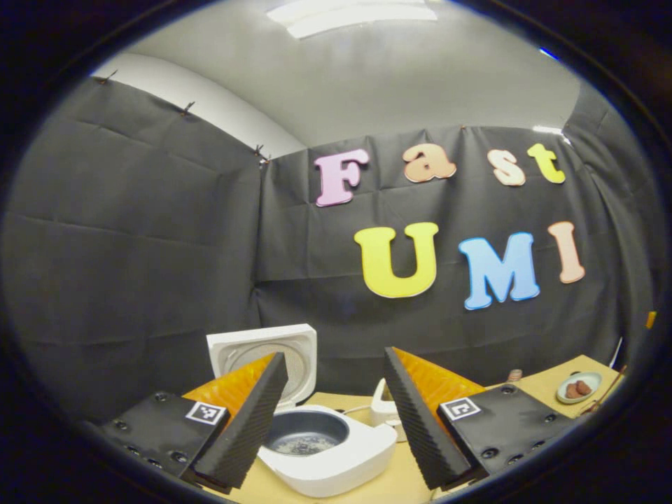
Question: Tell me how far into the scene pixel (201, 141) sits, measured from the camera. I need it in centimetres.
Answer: That's 85 cm.

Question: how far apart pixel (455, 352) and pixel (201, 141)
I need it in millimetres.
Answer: ~1606 mm

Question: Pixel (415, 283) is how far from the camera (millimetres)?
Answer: About 843 mm.

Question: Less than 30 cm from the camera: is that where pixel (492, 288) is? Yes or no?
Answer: no

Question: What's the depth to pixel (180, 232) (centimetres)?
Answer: Maybe 75 cm.

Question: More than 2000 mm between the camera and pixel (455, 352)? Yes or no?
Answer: no

